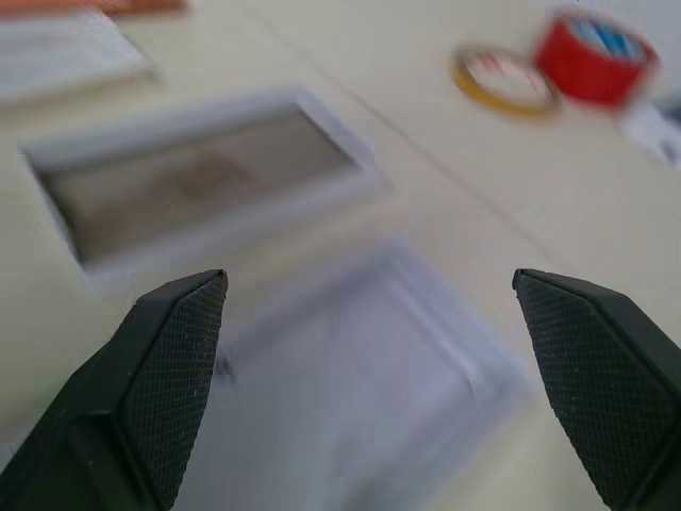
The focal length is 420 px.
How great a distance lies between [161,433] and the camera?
6.5cm

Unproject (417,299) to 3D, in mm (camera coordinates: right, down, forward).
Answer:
(46, 25, 235)

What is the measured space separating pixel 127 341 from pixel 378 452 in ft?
0.470

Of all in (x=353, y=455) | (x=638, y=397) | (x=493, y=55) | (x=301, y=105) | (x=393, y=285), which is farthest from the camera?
(x=493, y=55)

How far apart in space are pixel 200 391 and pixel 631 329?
0.077 m

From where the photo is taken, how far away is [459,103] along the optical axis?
384mm

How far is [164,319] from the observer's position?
70 millimetres

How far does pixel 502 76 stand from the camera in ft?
1.416

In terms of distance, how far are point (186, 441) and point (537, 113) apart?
427 mm

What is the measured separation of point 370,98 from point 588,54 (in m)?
0.231

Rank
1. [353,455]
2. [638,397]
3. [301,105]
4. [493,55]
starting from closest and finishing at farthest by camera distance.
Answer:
[638,397] < [353,455] < [301,105] < [493,55]

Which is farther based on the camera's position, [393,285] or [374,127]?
[374,127]

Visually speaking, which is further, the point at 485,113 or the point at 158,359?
the point at 485,113

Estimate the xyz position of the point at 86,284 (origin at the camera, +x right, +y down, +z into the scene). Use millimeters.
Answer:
(-114, 14, 191)

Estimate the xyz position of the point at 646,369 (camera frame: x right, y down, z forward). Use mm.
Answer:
(46, 17, 61)

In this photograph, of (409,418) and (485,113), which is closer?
(409,418)

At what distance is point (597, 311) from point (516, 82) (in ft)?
1.388

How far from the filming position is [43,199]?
21.8 cm

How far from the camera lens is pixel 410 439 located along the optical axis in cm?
18.5

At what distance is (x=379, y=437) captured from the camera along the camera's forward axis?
0.601 feet

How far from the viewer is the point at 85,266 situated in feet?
0.646

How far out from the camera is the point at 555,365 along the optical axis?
0.278 feet

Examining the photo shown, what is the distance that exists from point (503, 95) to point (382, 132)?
157 millimetres
